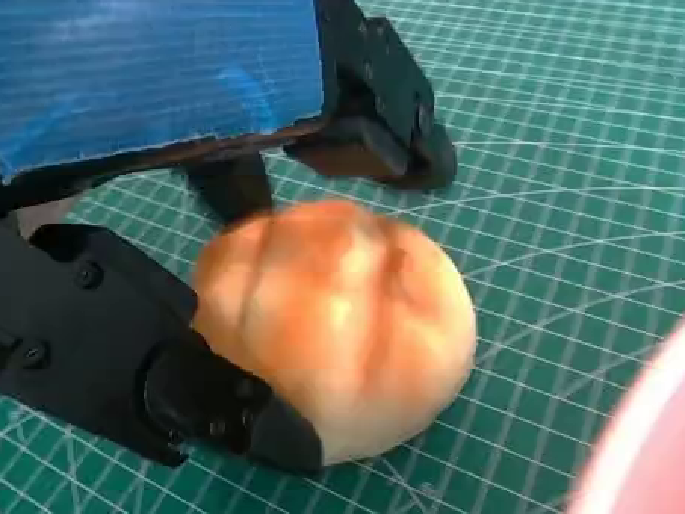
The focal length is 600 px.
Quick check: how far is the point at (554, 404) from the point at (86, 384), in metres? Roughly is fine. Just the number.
0.12

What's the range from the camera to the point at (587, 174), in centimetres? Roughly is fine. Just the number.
21

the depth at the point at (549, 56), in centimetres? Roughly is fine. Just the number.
25

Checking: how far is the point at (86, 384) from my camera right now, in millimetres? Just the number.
83

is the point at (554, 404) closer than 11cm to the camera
Nope

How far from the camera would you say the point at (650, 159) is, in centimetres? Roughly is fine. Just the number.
21

